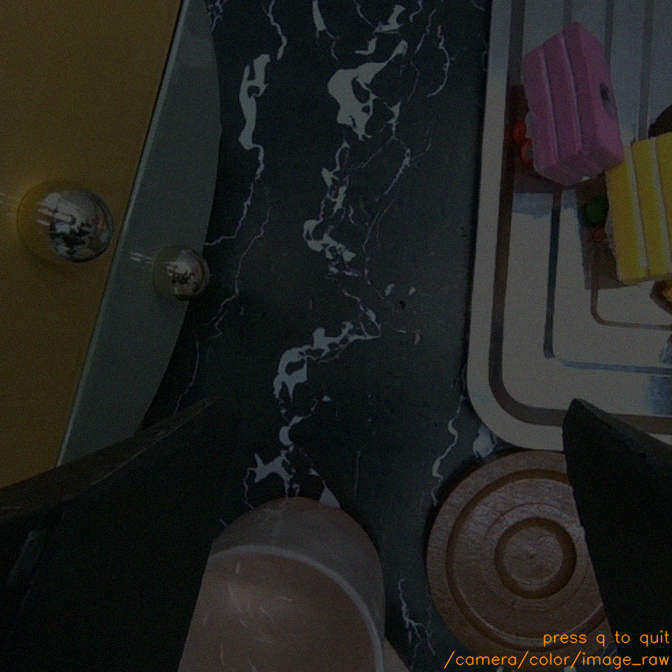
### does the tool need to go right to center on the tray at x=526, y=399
Yes.

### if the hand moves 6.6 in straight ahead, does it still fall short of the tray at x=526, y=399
No.

